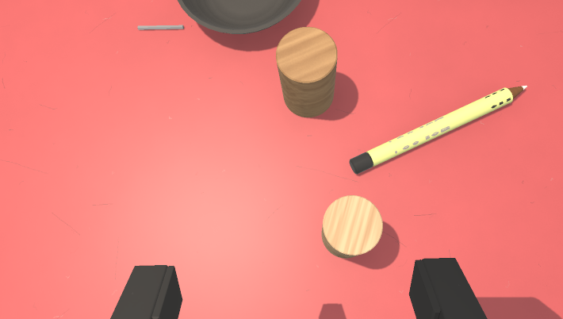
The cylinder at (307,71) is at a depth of 25 centimeters.
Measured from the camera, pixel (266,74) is 32 centimeters away.
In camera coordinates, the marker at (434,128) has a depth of 28 centimeters.
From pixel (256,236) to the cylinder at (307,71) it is 12 centimeters.
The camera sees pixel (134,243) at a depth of 29 centimeters.
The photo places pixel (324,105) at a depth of 29 centimeters.
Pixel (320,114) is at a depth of 30 centimeters.
